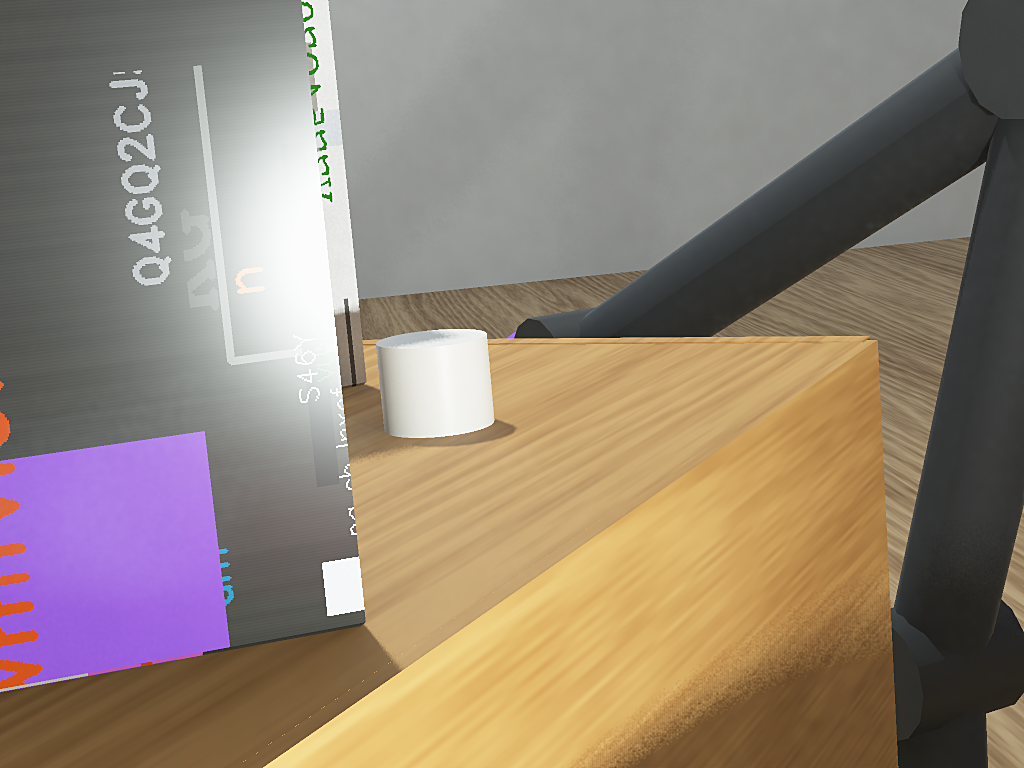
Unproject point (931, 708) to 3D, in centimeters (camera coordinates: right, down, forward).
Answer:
(18.5, 14.3, 79.0)

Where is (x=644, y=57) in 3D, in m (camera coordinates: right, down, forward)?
(0.242, -0.597, 3.269)

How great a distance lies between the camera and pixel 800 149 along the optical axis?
131.49 inches

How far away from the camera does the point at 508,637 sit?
31.8cm

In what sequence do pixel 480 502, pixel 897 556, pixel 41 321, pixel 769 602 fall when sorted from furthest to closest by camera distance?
pixel 897 556 > pixel 769 602 > pixel 480 502 > pixel 41 321

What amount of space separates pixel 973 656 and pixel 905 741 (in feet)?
0.172

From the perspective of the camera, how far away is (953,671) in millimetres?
793

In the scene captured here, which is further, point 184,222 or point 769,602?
point 769,602

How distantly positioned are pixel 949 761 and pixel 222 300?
0.602 meters

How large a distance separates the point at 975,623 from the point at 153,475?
1.869 feet

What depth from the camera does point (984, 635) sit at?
0.797 meters

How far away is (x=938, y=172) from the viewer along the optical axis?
73.8cm

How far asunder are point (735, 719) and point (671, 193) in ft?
9.624

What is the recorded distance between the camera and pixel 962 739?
31.86 inches

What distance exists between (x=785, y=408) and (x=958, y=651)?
0.374 meters

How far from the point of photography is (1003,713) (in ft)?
3.531

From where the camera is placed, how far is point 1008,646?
0.808m

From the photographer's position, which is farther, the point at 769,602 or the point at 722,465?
the point at 769,602

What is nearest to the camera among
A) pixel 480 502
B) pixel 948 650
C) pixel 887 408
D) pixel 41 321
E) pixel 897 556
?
pixel 41 321

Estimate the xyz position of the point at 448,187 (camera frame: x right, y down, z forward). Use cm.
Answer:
(-11.6, -35.8, 325.8)

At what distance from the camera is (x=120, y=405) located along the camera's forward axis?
0.946ft

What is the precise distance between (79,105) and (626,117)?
3049 mm
